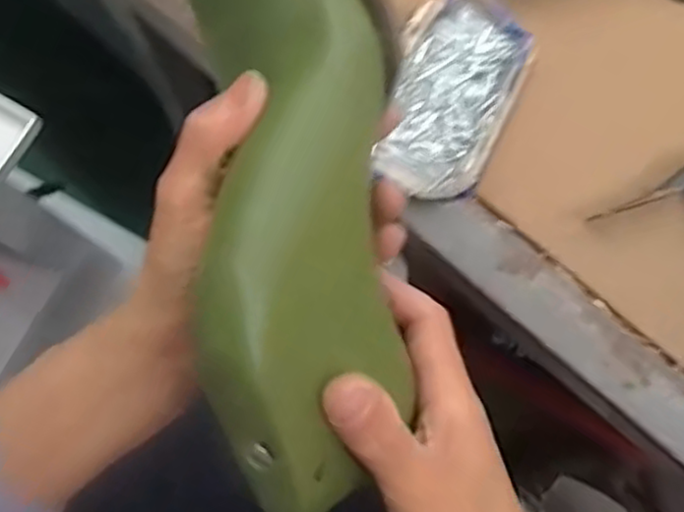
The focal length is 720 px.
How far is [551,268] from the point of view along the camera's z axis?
425 millimetres

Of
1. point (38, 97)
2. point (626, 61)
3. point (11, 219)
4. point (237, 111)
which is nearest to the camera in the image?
point (237, 111)

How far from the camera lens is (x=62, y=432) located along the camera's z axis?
1.009ft

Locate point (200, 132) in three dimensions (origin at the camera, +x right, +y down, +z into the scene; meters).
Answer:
(-0.056, -0.049, 0.275)

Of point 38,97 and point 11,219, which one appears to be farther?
point 38,97

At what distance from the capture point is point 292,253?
267 mm

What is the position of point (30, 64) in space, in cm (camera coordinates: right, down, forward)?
(-63.7, -39.3, 140.7)

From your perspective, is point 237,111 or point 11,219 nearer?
point 237,111

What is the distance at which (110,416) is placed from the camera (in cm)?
30.5

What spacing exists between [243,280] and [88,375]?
98mm

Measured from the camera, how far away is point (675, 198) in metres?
0.423

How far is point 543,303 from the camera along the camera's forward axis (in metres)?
0.417

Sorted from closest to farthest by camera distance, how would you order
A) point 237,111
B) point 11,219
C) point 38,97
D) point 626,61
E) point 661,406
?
1. point 237,111
2. point 661,406
3. point 626,61
4. point 11,219
5. point 38,97

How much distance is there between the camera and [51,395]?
308 mm

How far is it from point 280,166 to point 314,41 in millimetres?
51

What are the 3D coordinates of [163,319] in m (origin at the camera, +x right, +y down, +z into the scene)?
(-0.072, 0.025, 0.290)

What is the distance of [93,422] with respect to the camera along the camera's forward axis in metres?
0.305

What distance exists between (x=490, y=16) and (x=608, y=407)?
0.241 m

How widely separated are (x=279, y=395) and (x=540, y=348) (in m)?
0.211

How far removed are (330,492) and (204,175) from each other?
129 millimetres

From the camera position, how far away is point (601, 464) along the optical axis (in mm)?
721

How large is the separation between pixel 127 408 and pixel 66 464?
0.040 m

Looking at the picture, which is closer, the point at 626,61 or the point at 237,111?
the point at 237,111
